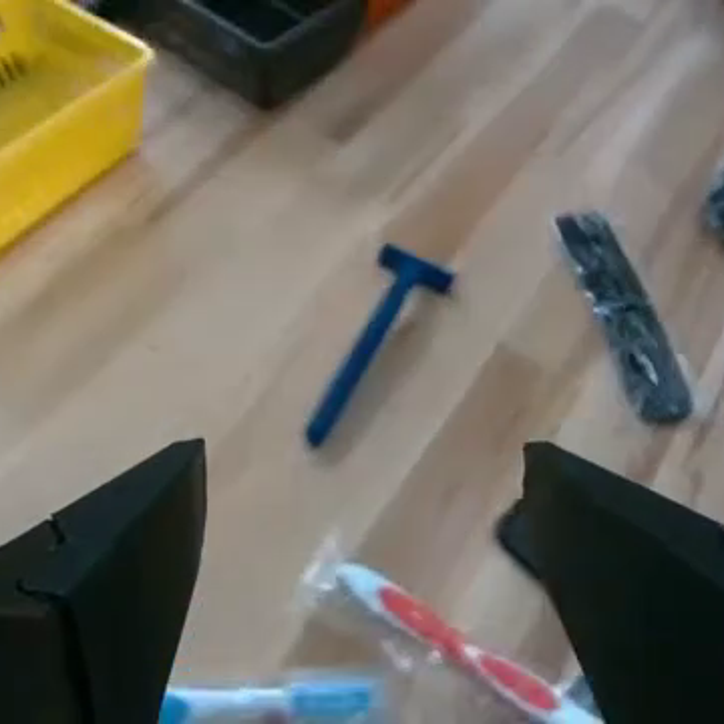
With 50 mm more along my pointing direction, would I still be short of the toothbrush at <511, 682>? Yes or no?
yes
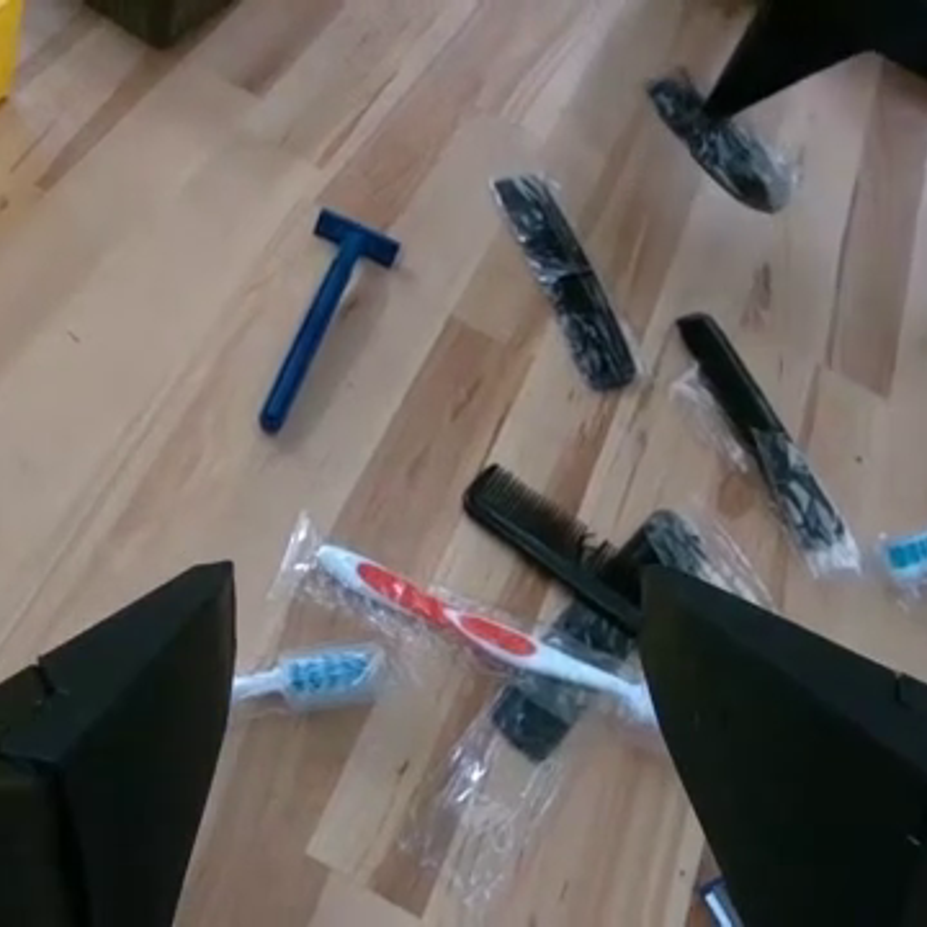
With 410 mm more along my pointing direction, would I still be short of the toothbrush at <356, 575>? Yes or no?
no
